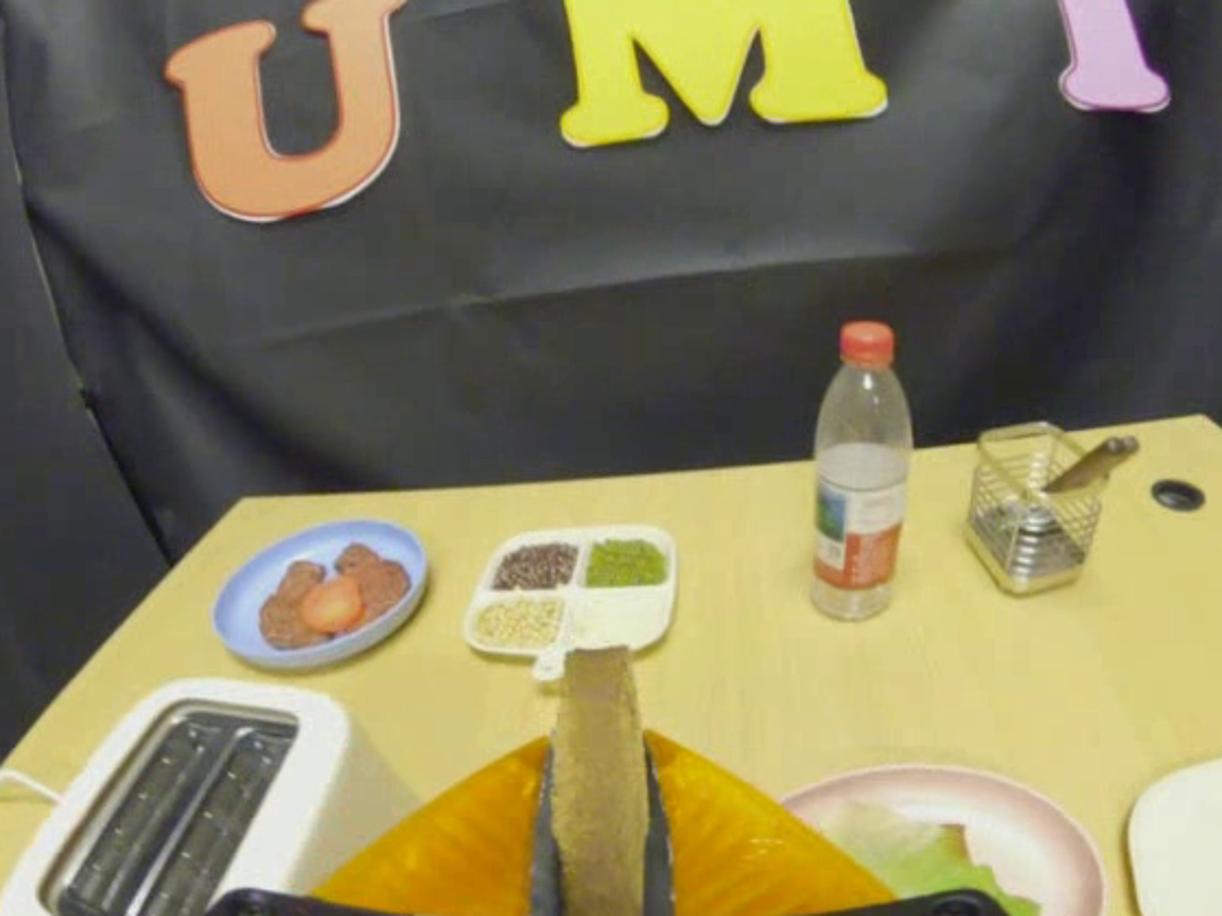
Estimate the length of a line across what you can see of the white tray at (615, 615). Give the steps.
Actual size ≈ 16.2 cm
Edge pixels: (467, 608), (675, 599)
Size in pixels = √((675 − 467)² + (608 − 599)²) = 208 px
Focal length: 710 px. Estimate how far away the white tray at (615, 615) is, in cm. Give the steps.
Depth = focal length × actual size ÷ size in pixels = 710 × 16.2 ÷ 208 = 55.3 cm
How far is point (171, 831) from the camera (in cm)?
17.8
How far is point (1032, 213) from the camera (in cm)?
69.8
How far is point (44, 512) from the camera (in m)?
0.706
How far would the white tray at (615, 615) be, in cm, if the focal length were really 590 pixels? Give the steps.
Depth = focal length × actual size ÷ size in pixels = 590 × 16.2 ÷ 208 = 46.0 cm
